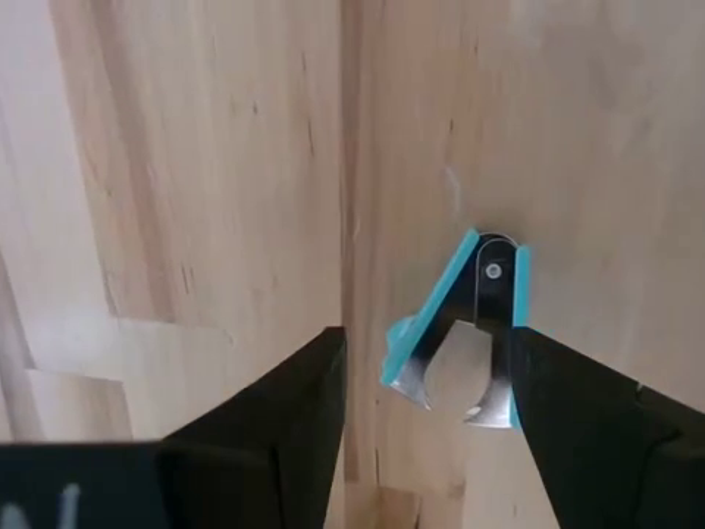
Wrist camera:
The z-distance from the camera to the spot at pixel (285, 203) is 0.151 metres.
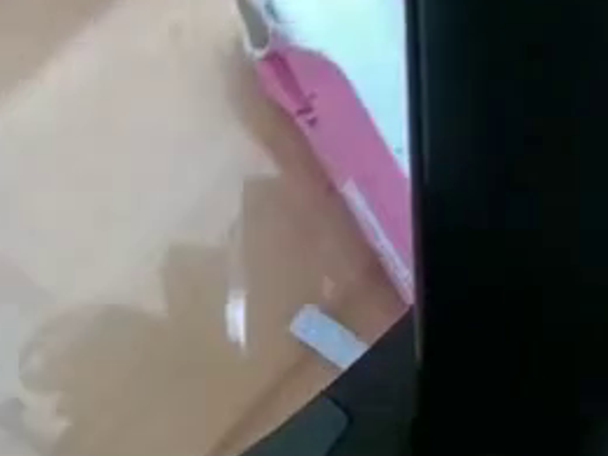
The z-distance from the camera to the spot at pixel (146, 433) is 0.192 metres.
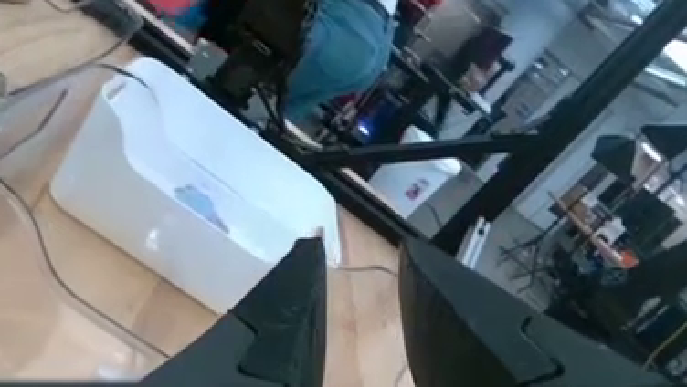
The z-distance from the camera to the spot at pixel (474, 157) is 0.833 metres.
